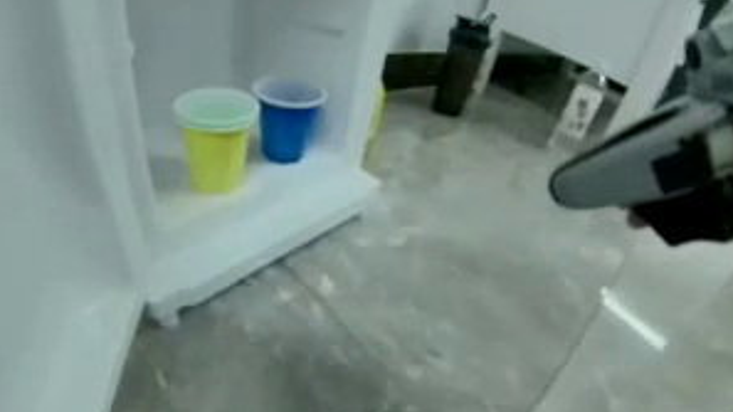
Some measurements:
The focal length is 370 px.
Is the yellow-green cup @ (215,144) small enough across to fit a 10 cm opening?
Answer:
Yes
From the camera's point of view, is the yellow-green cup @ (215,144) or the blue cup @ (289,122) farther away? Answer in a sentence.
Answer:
Of the blue cup @ (289,122) and the yellow-green cup @ (215,144), the more distant from the viewpoint is the blue cup.
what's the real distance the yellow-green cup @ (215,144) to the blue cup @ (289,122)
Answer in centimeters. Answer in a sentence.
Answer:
Measured point to point, the yellow-green cup @ (215,144) and the blue cup @ (289,122) are 9.0 cm apart.
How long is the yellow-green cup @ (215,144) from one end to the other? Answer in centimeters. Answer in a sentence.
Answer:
From one end to the other, the yellow-green cup @ (215,144) is roughly 10.2 cm.
